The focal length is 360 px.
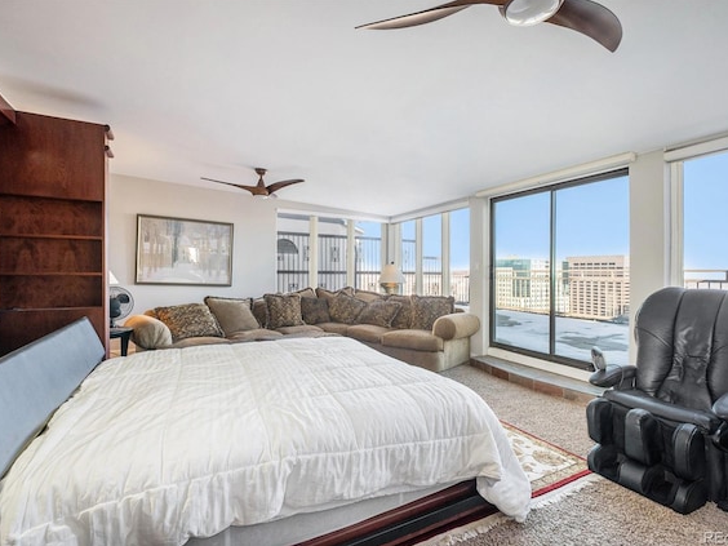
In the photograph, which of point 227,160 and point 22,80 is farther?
point 227,160

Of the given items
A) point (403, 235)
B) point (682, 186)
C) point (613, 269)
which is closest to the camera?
point (682, 186)

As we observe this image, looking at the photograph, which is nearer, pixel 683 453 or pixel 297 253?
pixel 683 453

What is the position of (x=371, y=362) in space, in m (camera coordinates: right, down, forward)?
(0.05, 0.54, 2.16)

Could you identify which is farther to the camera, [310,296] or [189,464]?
[310,296]

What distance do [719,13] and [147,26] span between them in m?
2.55

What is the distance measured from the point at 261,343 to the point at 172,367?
74 centimetres

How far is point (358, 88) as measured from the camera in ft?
7.22

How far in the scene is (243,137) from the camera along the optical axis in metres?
3.06

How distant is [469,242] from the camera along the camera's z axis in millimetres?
5131

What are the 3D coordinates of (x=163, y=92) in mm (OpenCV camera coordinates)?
(-1273, -1150, 2312)

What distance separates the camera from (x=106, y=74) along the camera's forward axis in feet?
6.99

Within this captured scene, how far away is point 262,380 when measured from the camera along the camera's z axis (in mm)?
1824

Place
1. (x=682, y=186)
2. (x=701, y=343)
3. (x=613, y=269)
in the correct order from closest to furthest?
(x=701, y=343), (x=682, y=186), (x=613, y=269)

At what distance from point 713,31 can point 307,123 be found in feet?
7.66

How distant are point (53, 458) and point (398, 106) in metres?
2.43

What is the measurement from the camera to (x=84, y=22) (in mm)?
1694

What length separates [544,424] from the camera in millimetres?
2912

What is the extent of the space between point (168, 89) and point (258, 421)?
83.1 inches

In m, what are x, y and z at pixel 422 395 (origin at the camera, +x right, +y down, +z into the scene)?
(0.27, 0.56, 1.62)

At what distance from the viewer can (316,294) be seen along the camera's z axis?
5.65 meters

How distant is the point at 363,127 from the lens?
2.78m

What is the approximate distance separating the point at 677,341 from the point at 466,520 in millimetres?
1859
